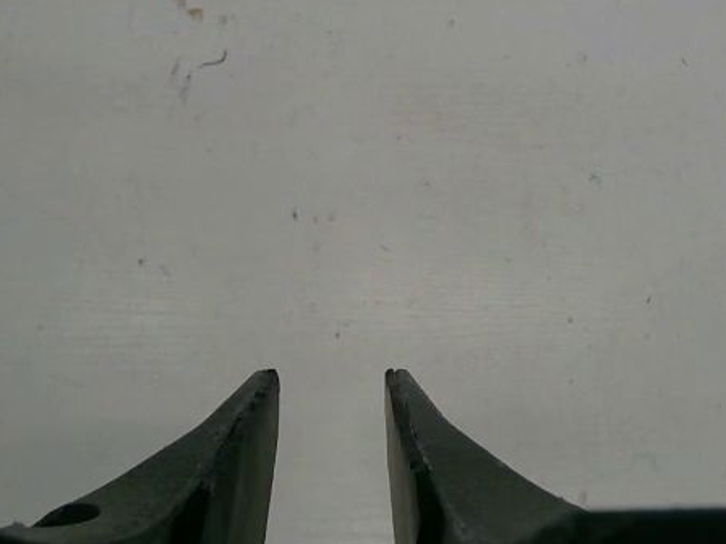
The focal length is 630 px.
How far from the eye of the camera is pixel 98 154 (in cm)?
31.1

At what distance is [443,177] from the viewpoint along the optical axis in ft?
1.068

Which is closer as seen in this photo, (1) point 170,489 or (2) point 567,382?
(1) point 170,489

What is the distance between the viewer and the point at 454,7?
13.38 inches

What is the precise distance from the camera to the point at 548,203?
12.95 inches

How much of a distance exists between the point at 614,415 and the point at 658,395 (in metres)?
0.026

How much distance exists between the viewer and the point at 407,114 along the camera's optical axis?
32.9 cm

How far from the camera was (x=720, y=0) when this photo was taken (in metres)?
0.355

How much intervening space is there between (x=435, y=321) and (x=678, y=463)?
144 millimetres

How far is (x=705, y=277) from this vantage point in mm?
331

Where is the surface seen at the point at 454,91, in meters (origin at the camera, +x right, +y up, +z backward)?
(0.048, 0.095, -0.333)

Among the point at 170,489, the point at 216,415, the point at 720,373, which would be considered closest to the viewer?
the point at 170,489

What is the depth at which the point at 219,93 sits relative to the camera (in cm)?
32.1

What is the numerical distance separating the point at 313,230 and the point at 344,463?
0.375ft

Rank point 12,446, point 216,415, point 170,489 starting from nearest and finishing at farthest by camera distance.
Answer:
point 170,489 < point 216,415 < point 12,446

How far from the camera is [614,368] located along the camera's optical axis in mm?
320

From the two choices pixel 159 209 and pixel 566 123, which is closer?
pixel 159 209

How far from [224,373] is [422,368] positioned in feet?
0.314

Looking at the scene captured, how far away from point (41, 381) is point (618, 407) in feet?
0.922

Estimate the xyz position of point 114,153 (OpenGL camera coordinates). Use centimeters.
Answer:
(-12.3, 5.9, -31.2)

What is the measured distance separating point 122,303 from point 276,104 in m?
0.125

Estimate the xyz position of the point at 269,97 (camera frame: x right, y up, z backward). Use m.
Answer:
(-0.048, 0.089, -0.323)
